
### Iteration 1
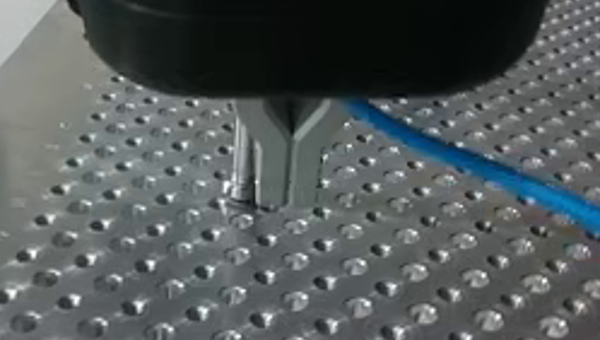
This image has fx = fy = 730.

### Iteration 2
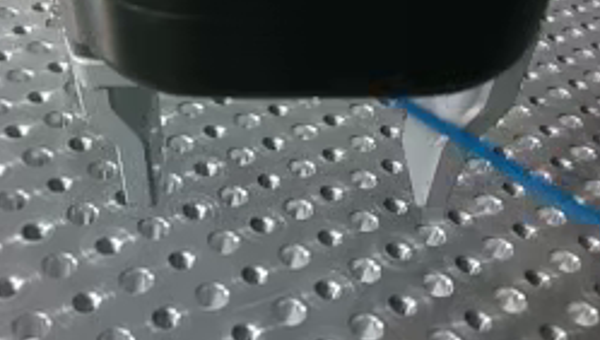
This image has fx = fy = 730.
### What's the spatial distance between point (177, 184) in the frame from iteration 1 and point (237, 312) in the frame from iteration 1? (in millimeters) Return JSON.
{"estimate_mm": 74}

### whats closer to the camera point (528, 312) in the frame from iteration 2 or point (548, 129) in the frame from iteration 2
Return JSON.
{"estimate": "point (528, 312) in the frame from iteration 2"}

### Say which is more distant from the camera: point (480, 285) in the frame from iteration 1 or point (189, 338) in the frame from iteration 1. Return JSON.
{"estimate": "point (480, 285) in the frame from iteration 1"}

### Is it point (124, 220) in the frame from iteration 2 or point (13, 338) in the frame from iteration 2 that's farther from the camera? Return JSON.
{"estimate": "point (124, 220) in the frame from iteration 2"}

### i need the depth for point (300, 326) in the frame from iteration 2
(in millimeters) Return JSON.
{"estimate_mm": 186}

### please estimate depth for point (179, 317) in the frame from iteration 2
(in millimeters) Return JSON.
{"estimate_mm": 180}

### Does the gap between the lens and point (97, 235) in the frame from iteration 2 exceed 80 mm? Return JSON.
{"estimate": true}

